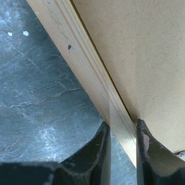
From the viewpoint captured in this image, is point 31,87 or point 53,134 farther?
point 53,134

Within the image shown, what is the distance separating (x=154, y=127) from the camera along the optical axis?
161 millimetres

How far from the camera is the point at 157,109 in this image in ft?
0.497

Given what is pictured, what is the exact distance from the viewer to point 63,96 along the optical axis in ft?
0.454

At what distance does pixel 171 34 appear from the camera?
120 millimetres

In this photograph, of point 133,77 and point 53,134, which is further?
point 53,134

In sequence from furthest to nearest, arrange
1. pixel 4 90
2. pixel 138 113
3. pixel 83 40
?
pixel 138 113
pixel 4 90
pixel 83 40

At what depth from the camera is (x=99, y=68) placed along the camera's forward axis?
4.54 inches

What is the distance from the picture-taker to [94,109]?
149 mm

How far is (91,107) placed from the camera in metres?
0.147

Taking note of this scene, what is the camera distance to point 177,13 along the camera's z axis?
113 millimetres

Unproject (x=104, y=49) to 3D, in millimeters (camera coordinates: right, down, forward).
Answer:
(7, -25, 119)

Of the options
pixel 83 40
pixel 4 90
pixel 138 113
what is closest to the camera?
pixel 83 40

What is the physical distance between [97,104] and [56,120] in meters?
0.037

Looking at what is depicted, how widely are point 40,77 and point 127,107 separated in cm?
6.3

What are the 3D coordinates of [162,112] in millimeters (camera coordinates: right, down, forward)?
(56, 16, 154)

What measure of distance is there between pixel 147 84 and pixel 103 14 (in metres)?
0.056

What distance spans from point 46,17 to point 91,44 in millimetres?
24

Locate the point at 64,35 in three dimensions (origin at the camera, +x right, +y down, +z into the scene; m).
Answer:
(-0.013, -0.028, 0.104)

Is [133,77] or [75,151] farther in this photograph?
[75,151]

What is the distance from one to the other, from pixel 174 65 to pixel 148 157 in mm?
78

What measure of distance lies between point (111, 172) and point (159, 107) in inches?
4.06

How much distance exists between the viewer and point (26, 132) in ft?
0.493
